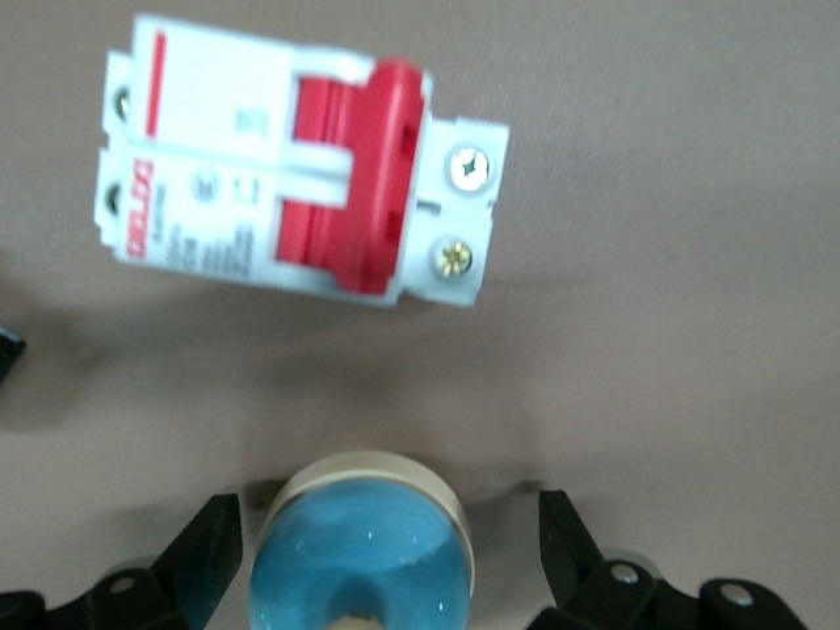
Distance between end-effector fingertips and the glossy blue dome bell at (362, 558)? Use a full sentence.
From the end effector fingertips to the glossy blue dome bell at (362, 558) it is 4.7 centimeters.
